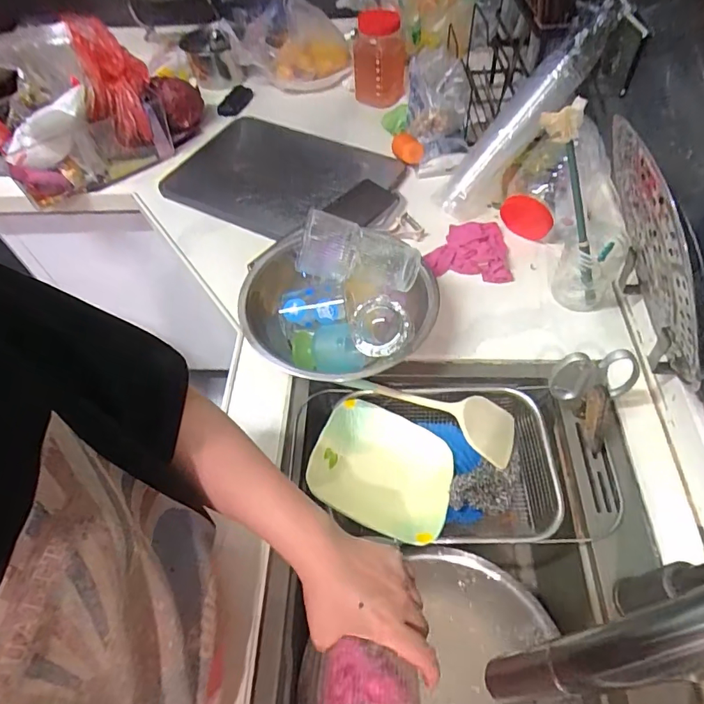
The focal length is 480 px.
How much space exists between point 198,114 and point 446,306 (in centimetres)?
76.8

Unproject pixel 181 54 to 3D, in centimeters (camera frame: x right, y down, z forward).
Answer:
(-44.7, -78.0, 125.7)

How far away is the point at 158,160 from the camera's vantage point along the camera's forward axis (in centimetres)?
104.4

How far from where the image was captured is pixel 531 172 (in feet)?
2.813

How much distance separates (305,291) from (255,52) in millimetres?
817

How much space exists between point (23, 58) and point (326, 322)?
0.916m

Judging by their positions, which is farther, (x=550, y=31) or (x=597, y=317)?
(x=550, y=31)

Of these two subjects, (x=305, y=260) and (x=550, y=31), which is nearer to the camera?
(x=305, y=260)

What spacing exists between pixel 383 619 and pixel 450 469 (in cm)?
30.5

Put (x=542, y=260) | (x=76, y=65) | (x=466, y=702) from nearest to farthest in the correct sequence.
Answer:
(x=466, y=702) < (x=542, y=260) < (x=76, y=65)

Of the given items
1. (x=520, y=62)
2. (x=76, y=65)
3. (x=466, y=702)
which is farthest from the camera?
(x=520, y=62)

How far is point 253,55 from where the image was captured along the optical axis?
3.847ft

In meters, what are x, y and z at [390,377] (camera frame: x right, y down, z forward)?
(0.056, 0.038, 0.712)

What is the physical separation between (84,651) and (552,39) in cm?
104.3

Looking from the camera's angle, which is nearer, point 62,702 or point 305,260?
point 62,702

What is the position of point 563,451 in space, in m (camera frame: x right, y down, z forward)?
(0.287, 0.135, 0.651)

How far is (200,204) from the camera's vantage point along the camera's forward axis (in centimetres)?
94.4

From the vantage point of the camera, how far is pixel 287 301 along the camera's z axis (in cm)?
70.3

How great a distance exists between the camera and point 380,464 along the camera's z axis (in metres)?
0.673

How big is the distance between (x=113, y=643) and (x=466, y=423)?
19.41 inches

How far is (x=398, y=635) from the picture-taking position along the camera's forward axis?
0.399 metres

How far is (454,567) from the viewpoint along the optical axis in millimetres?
676

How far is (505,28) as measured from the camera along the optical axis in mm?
1075
